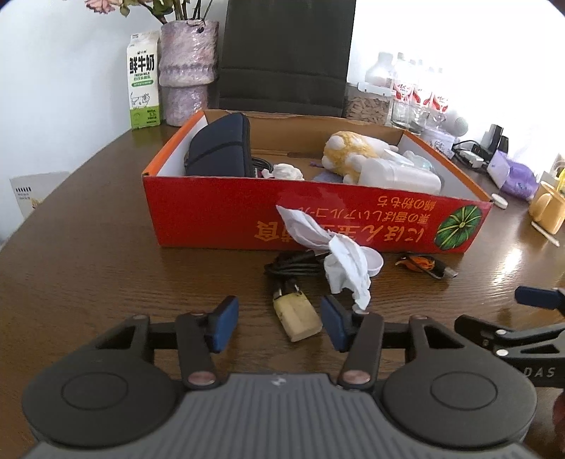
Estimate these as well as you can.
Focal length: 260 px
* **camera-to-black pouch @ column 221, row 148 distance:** 0.234 m
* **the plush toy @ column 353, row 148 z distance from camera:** 0.308 m
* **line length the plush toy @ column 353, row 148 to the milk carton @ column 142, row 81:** 0.485 m
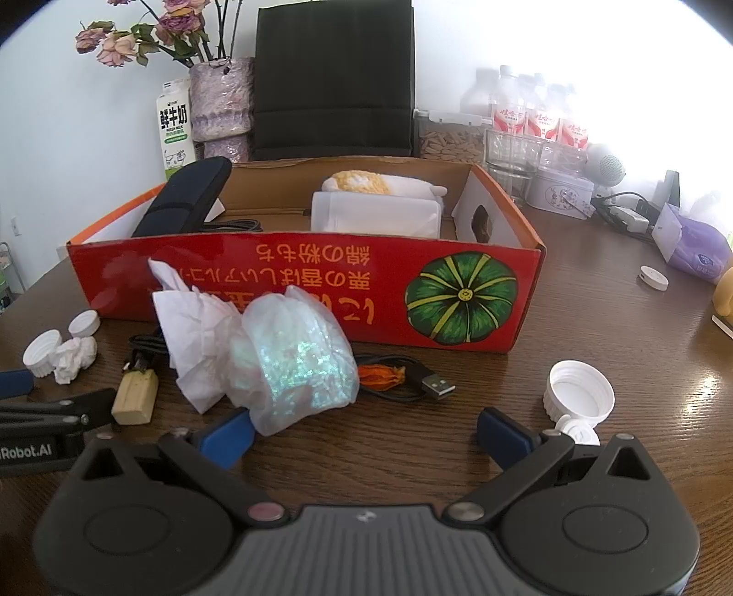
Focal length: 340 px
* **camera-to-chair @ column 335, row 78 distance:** 0.410 m
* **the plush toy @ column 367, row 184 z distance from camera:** 0.280 m
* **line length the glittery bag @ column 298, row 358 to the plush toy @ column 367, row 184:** 0.212 m
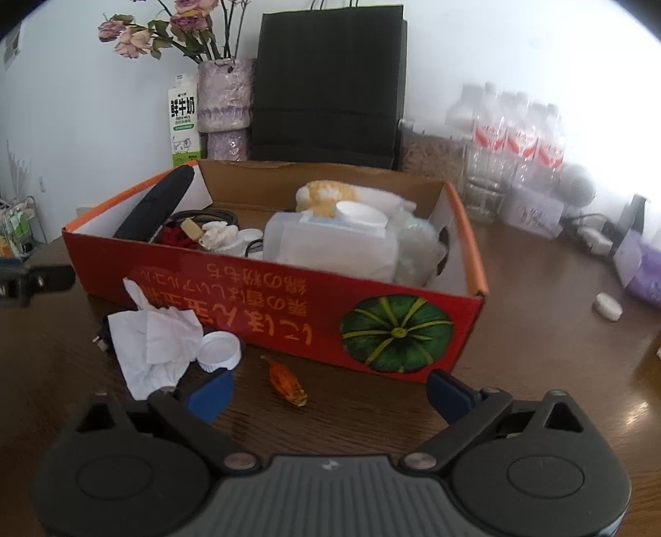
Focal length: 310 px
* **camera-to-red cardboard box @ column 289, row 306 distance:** 0.165 m
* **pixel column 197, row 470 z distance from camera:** 0.050 m
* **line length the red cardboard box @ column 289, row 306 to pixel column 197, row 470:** 0.119 m
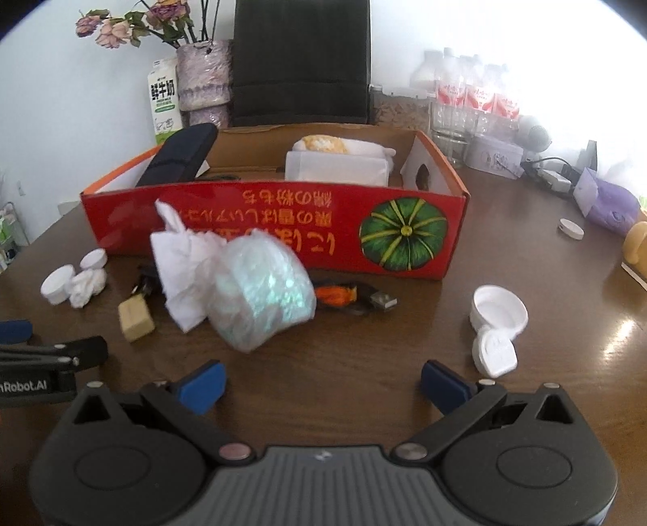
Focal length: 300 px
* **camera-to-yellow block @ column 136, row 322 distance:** 0.169 m
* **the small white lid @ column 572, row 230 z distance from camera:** 0.291 m
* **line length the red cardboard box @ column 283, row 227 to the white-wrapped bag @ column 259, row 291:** 0.077 m
